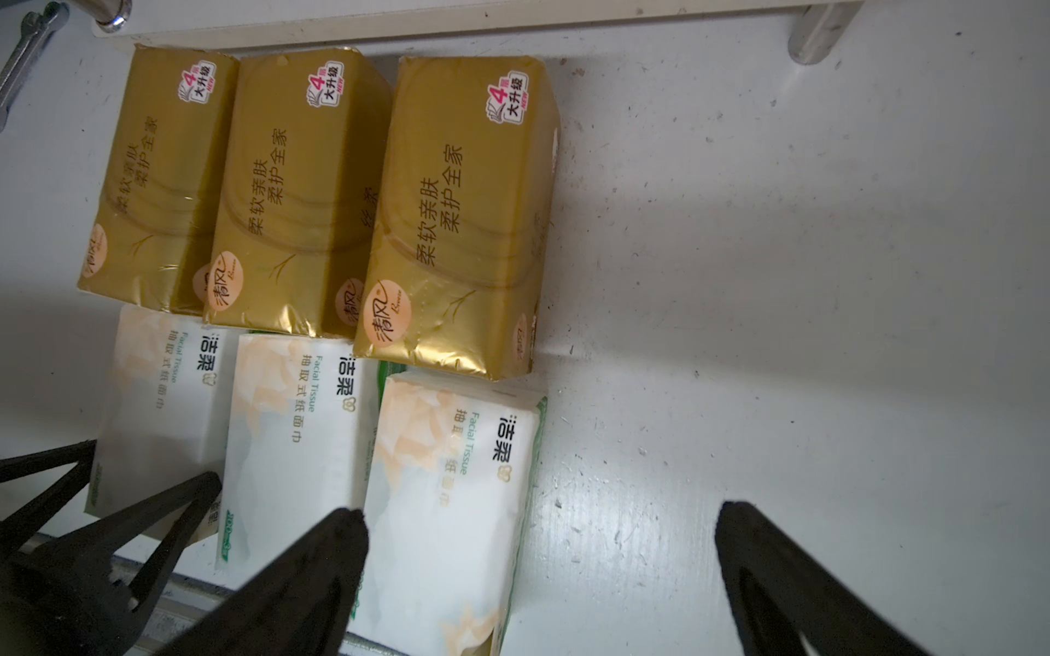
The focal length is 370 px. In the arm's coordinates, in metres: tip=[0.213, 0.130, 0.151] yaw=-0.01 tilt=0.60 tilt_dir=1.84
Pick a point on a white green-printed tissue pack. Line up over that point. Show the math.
White green-printed tissue pack: pixel (304, 413)
Spot straight below the gripper: (576, 432)
Gap right in the picture ≈ -0.157 m
Gap up in the picture ≈ 0.012 m
Picture right, in the arm's axes = (cos(yaw), sin(yaw)) = (cos(-0.01), sin(-0.01)) = (1.000, -0.010)
Picture up, in the arm's axes = (-sin(yaw), cos(yaw)) = (0.010, 1.000)
Move = gap right × picture right + gap up × picture up = -0.157 × (1.000, -0.010) + 0.012 × (0.010, 1.000) = (-0.157, 0.014) m
Goal = tip + move = (0.213, 0.130) + (-0.157, 0.014) = (0.056, 0.144) m
Length of the move = √((-0.157)² + 0.014²) = 0.158 m
Lined up already (within 0.02 m)? 0.158 ≥ 0.02, so no
